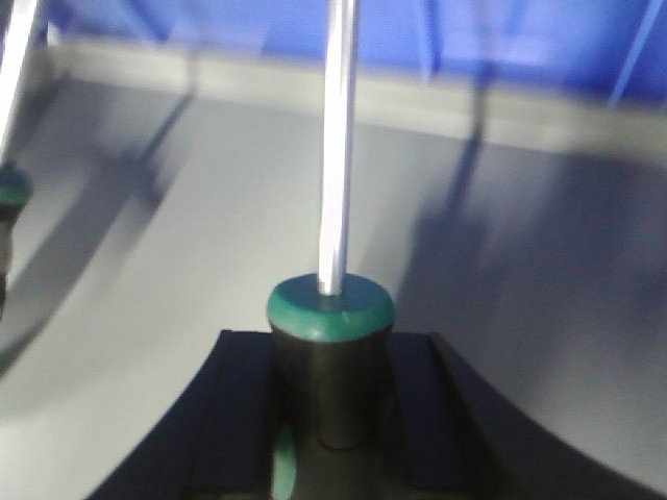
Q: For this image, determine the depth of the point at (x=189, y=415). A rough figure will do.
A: The point at (x=189, y=415) sits 8 cm from the camera.
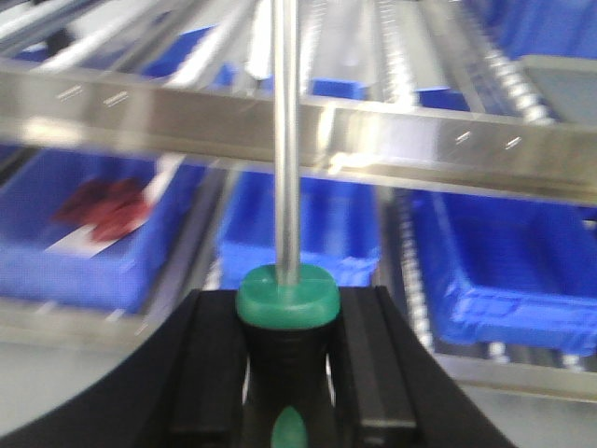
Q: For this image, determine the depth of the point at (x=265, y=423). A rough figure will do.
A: The point at (x=265, y=423) sits 10 cm from the camera.
